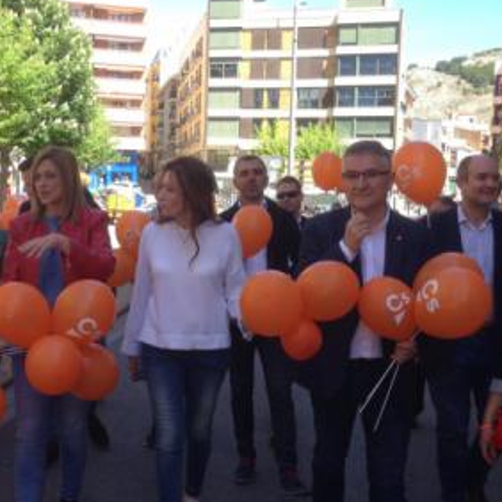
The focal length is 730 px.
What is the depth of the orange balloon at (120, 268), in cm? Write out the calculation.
Endpoints: (122, 248), (115, 288)
True span: about 27.0 cm
Span in pixels = sqrt((122 - 115)^2 + (288 - 248)^2) = 41 px
Depth = focal length * true span / span in pixels = 730 * 27.0 / 41 = 480.7 cm
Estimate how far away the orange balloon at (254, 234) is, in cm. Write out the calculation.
Endpoints: (250, 204), (250, 258)
True span: about 30.8 cm
Span in pixels = 258 - 204 = 54 px
Depth = focal length * true span / span in pixels = 730 * 30.8 / 54 = 416.4 cm
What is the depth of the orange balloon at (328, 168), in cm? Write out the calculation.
Endpoints: (327, 151), (327, 191)
True span: about 34.7 cm
Span in pixels = 191 - 151 = 40 px
Depth = focal length * true span / span in pixels = 730 * 34.7 / 40 = 633.3 cm
